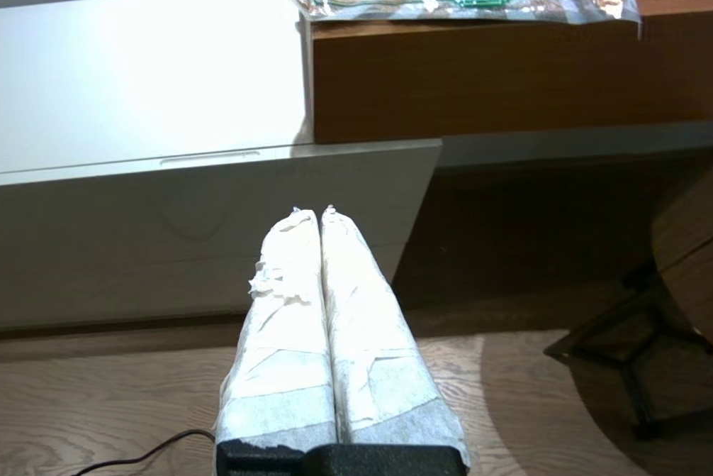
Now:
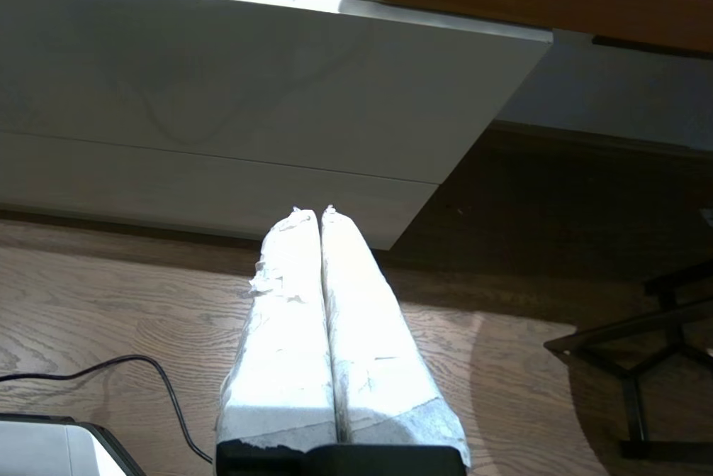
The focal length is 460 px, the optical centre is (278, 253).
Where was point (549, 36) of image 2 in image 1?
[439, 141]
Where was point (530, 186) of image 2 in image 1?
[500, 214]
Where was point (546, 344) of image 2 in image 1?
[545, 351]
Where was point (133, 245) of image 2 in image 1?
[171, 336]
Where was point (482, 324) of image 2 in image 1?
[484, 344]
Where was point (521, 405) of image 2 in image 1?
[534, 410]
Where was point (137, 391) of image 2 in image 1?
[197, 462]
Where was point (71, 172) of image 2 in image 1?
[115, 290]
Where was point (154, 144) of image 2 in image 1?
[178, 258]
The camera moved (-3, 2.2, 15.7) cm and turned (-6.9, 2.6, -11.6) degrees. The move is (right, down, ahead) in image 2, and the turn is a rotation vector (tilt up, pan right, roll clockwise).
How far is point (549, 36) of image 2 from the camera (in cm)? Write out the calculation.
In image 1: (439, 141)
Lens distortion: small
Corrected for the turn = (439, 141) rotated by (6.9, -2.6, 11.6) degrees = (446, 117)
Shift in x = 446 − 549 = -103 px
Pixels from centre = 446 − 278 = 168 px
Depth = (focal length × move right − pixels from centre × move ahead) ÷ shift = (460 × (-3) − 168 × 15.7) ÷ (-103) = (-1380 − 2637.6) ÷ (-103) = -4017.6 ÷ (-103) = 39.0 cm
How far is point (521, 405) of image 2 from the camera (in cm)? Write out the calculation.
In image 1: (534, 410)
Lens distortion: small
Corrected for the turn = (534, 410) rotated by (6.9, -2.6, 11.6) degrees = (470, 391)
Shift in x = 470 − 521 = -51 px
Pixels from centre = 470 − 278 = 192 px
Depth = (focal length × move right − pixels from centre × move ahead) ÷ shift = (460 × (-3) − 192 × 15.7) ÷ (-51) = (-1380 − 3014.4) ÷ (-51) = -4394.4 ÷ (-51) = 86.2 cm
